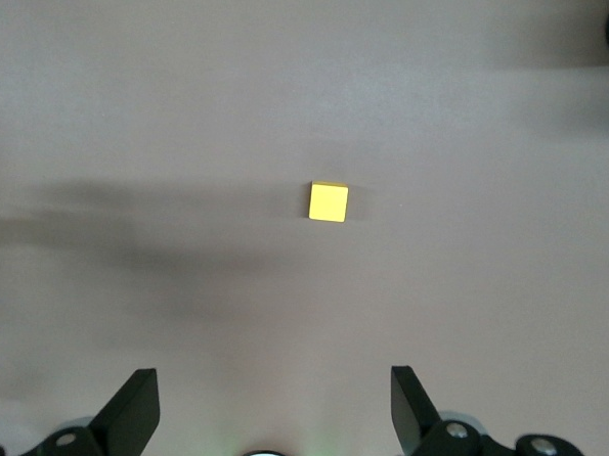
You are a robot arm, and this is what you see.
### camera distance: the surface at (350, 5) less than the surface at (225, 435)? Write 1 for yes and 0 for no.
1

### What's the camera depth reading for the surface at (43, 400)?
Roughly 68.3 cm.

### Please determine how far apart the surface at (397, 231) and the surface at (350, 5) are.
Roughly 32.4 cm.

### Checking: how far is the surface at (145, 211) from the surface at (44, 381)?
Roughly 36.6 cm.

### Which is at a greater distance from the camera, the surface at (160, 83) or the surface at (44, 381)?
The surface at (44, 381).

